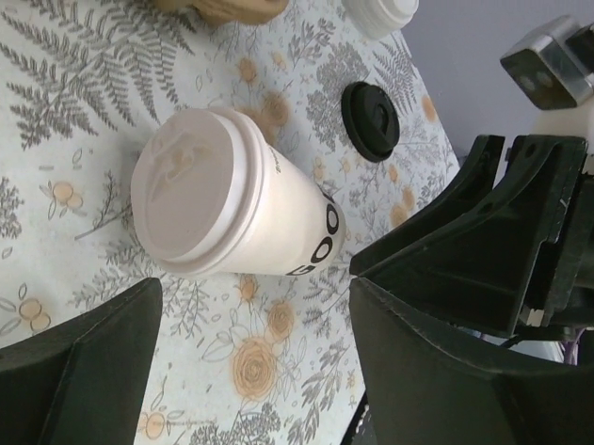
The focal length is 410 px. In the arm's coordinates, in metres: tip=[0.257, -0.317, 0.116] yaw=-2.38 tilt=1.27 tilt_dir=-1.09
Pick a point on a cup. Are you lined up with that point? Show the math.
Cup: pixel (234, 215)
Going straight down, the gripper lands at: (128, 303)
Error right in the picture ≈ 0.008 m
Error up in the picture ≈ 0.033 m
Picture right, in the arm's axes = (cos(yaw), sin(yaw)) = (cos(-2.38), sin(-2.38)) = (-0.724, -0.690)
Picture up, in the arm's axes = (-sin(yaw), cos(yaw)) = (0.690, -0.724)
Move = error right × picture right + error up × picture up = 0.008 × (-0.724, -0.690) + 0.033 × (0.690, -0.724) = (0.017, -0.029) m
Goal = tip + move = (0.257, -0.317) + (0.017, -0.029) = (0.274, -0.346) m
Length of the move = √(0.017² + (-0.029)²) = 0.034 m
Lined up (within 0.02 m)? 0.034 ≥ 0.02, so no
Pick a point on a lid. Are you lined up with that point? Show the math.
Lid: pixel (367, 107)
Going straight down, the gripper lands at: (128, 303)
Error right in the picture ≈ 0.221 m
Error up in the picture ≈ 0.211 m
Picture right, in the arm's axes = (cos(yaw), sin(yaw)) = (cos(-2.38), sin(-2.38)) = (-0.724, -0.690)
Picture up, in the arm's axes = (-sin(yaw), cos(yaw)) = (0.690, -0.724)
Move = error right × picture right + error up × picture up = 0.221 × (-0.724, -0.690) + 0.211 × (0.690, -0.724) = (-0.014, -0.305) m
Goal = tip + move = (0.257, -0.317) + (-0.014, -0.305) = (0.243, -0.622) m
Length of the move = √((-0.014)² + (-0.305)²) = 0.305 m
Lined up (within 0.02 m)? 0.305 ≥ 0.02, so no
